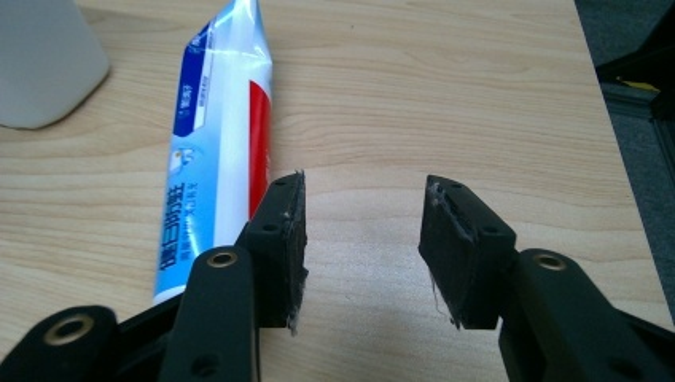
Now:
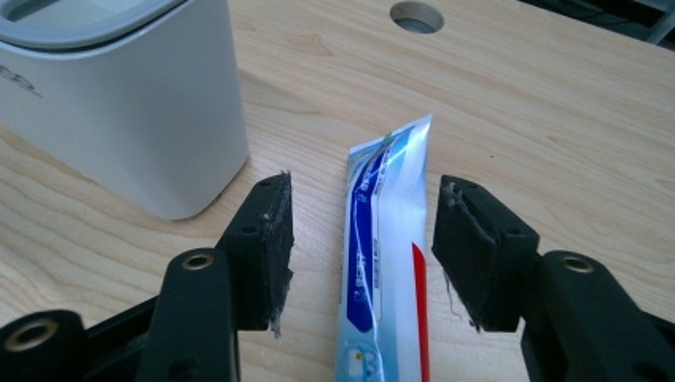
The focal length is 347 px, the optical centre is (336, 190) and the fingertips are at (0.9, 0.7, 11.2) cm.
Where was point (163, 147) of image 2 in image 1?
out of view
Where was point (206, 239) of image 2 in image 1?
[70, 140]
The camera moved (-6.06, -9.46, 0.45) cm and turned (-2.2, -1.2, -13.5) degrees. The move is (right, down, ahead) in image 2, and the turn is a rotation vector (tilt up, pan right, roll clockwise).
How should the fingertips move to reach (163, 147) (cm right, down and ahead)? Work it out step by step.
Same point in image 1: out of view, so can't triangulate
Estimated depth ≈ 13.8 cm
Right of the camera = (x - centre x) · depth / focal length = (163 - 336) · 13.8 / 347 = -6.9 cm
Down from the camera = (y - centre y) · depth / focal length = (147 - 190) · 13.8 / 347 = -1.7 cm
From the fingertips = (right, down, depth) - fingertips = (-6.9, -1.7, 13.8) - (0.9, 0.7, 11.2) = (-7.8, -2.4, 2.6) cm
Would the fingertips close on that exact spot? no
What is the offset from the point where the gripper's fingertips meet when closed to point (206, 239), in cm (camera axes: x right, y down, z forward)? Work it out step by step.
Same point in image 1: (70, 140)
Lens distortion: small
With the camera's turn undone = (70, 140) rotated by (2.2, 1.2, 13.5) degrees = (99, 68)
Shift in y = 68 - 239 = -171 px
Pixels from centre = 68 - 190 = -122 px
Depth = (focal length · move down - pixels from centre · move ahead) / shift = (347 · (-9.46) - (-122) · 0.45) / (-171) = (-3282.62 - (-54.9)) / (-171) = -3227.72 / (-171) = 18.9 cm
Right of the camera = (x - centre x) · depth / focal length = (206 - 336) · 18.9 / 347 = -7.1 cm
Down from the camera = (y - centre y) · depth / focal length = (239 - 190) · 18.9 / 347 = 2.7 cm
From the fingertips = (right, down, depth) - fingertips = (-7.1, 2.7, 18.9) - (0.9, 0.7, 11.2) = (-8.0, 2.0, 7.7) cm
Would the fingertips close on that exact spot? no
